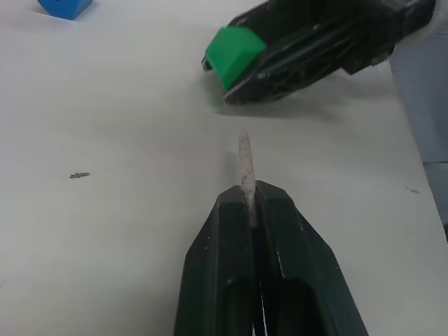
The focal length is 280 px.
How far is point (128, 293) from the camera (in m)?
0.093
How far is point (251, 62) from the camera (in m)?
0.138
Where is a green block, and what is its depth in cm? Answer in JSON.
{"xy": [235, 45], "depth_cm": 14.0}
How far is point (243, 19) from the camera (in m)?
0.158
